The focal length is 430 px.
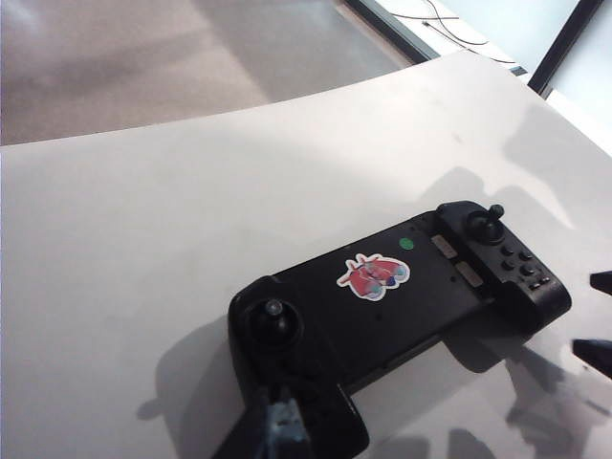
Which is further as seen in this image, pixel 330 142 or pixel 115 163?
pixel 330 142

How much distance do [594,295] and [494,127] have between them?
19.7 centimetres

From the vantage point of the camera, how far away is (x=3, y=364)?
237 mm

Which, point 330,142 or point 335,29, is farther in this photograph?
point 335,29

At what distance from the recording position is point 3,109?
1292 mm

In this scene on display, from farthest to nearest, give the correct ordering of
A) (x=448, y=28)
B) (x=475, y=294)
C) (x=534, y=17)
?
(x=448, y=28) > (x=534, y=17) > (x=475, y=294)

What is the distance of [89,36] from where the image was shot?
157.9cm

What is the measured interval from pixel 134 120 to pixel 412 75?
1.11 meters

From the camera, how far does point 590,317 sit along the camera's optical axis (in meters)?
0.33

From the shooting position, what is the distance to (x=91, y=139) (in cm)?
34.7

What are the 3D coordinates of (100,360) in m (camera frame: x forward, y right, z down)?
(0.248, -0.121, 0.074)

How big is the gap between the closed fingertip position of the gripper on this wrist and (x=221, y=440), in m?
0.17

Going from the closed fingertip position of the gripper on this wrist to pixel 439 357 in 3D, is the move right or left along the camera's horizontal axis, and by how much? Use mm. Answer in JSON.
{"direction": "right", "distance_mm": 92}

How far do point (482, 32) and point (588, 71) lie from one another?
0.48 m

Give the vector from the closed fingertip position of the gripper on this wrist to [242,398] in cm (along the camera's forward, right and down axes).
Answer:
(15.6, -3.2, 5.9)

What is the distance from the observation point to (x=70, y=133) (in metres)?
1.28

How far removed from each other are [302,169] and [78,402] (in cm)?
23.0

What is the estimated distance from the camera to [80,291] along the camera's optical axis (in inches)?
10.66

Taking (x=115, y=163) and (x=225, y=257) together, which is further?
(x=115, y=163)

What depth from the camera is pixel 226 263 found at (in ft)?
0.99

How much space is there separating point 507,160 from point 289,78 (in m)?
1.34

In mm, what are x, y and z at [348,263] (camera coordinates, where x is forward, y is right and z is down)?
(282, 22, 21)

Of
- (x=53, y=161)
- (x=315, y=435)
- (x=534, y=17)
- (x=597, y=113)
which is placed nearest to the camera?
(x=315, y=435)

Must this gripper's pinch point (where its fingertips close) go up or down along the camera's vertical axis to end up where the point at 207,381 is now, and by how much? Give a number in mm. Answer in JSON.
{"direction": "down", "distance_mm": 49}

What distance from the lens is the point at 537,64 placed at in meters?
1.34

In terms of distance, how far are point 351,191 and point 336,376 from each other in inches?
6.90

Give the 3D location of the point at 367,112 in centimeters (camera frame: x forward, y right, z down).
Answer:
(43.3, 5.3, -11.8)
